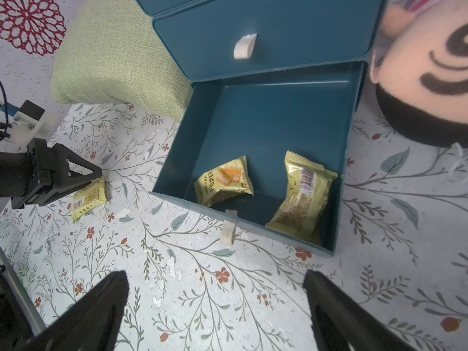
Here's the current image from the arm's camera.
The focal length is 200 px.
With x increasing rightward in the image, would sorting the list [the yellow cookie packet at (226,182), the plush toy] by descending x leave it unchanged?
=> no
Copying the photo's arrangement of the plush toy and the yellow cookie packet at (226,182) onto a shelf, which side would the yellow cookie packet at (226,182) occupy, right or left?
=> left
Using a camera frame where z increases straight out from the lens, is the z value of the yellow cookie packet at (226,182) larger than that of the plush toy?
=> yes
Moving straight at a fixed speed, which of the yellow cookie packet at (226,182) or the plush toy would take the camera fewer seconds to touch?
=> the plush toy
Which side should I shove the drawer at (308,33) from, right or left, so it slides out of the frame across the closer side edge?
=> left
